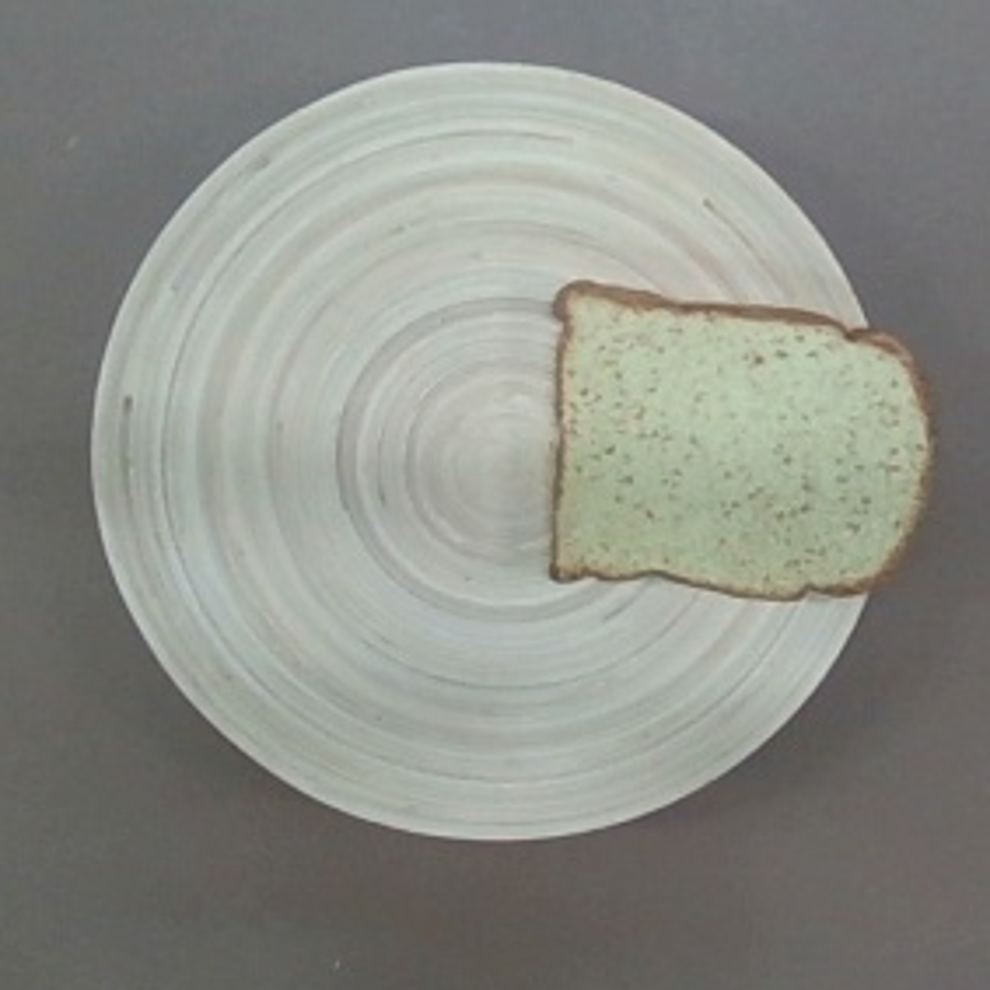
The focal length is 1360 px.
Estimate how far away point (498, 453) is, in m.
0.542
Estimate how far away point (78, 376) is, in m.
0.534
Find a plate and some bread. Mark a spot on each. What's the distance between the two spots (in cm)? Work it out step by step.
Plate: pixel (323, 404), depth ≈ 52.8 cm
Bread: pixel (743, 456), depth ≈ 51.0 cm
Difference across the image ≈ 16.4 cm
Depth difference = 52.8 − 51.0 = 1.8 cm
Total distance = √(difference across the image² + depth difference²) = √(16.4² + 1.8²) = 16.5 cm
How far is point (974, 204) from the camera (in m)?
0.536
